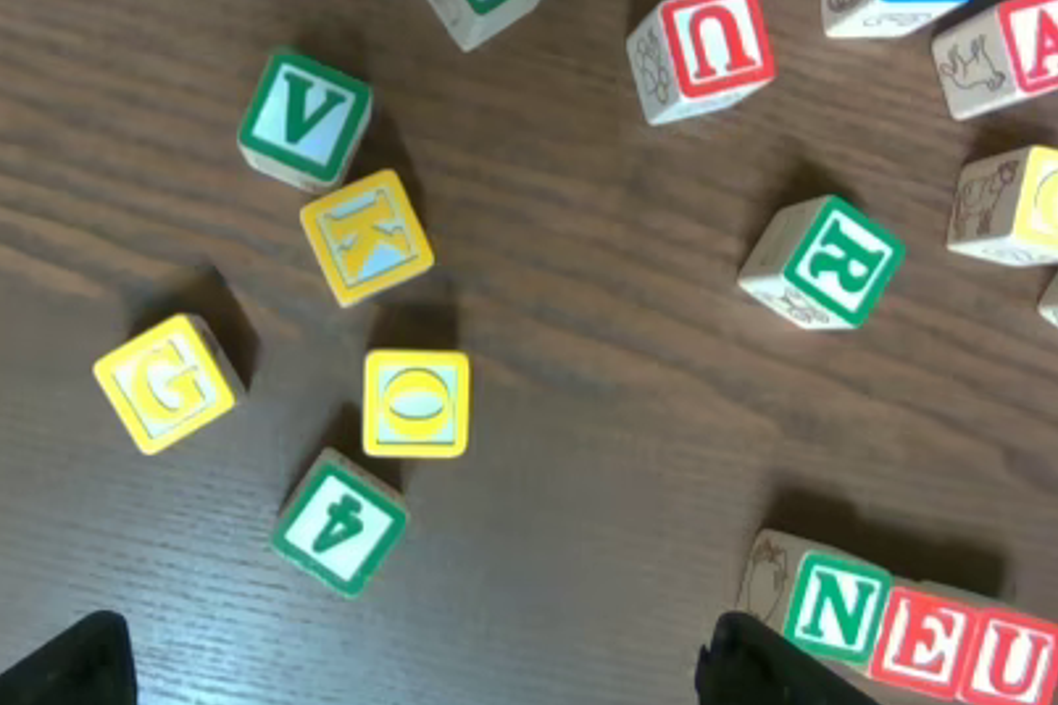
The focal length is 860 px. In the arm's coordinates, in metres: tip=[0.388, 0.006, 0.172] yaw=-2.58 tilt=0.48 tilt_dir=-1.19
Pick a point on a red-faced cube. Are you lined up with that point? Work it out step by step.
Red-faced cube: pixel (1017, 658)
Spot straight below the gripper: (357, 486)
Offset right in the picture ≈ 0.201 m
Offset up in the picture ≈ -0.053 m
Picture right, in the arm's axes = (cos(yaw), sin(yaw)) = (cos(-2.58), sin(-2.58)) = (-0.846, -0.533)
Picture up, in the arm's axes = (-sin(yaw), cos(yaw)) = (0.533, -0.846)
Move = offset right × picture right + offset up × picture up = 0.201 × (-0.846, -0.533) + (-0.053) × (0.533, -0.846) = (-0.198, -0.062) m
New position = tip + move = (0.388, 0.006) + (-0.198, -0.062) = (0.190, -0.056) m
Distance to move = √((-0.198)² + (-0.062)²) = 0.207 m
Lined up (within 0.02 m)? 0.207 ≥ 0.02, so no
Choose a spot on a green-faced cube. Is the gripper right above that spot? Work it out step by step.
Green-faced cube: pixel (822, 264)
Spot straight below the gripper: (357, 486)
Offset right in the picture ≈ 0.136 m
Offset up in the picture ≈ 0.066 m
Picture right, in the arm's axes = (cos(yaw), sin(yaw)) = (cos(-2.58), sin(-2.58)) = (-0.846, -0.533)
Picture up, in the arm's axes = (-sin(yaw), cos(yaw)) = (0.533, -0.846)
Move = offset right × picture right + offset up × picture up = 0.136 × (-0.846, -0.533) + 0.066 × (0.533, -0.846) = (-0.080, -0.128) m
New position = tip + move = (0.388, 0.006) + (-0.080, -0.128) = (0.308, -0.122) m
Distance to move = √((-0.080)² + (-0.128)²) = 0.151 m
Lined up (within 0.02 m)? 0.151 ≥ 0.02, so no
